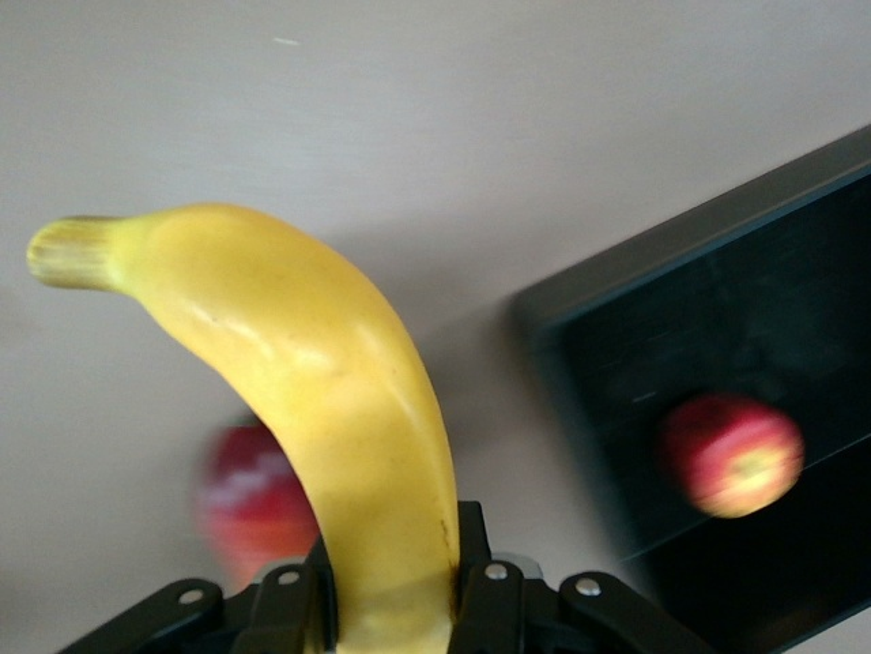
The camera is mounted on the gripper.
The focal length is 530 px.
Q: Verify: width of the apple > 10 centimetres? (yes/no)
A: no
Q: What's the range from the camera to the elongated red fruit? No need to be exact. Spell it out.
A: twenty-eight centimetres
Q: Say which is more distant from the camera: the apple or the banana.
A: the apple
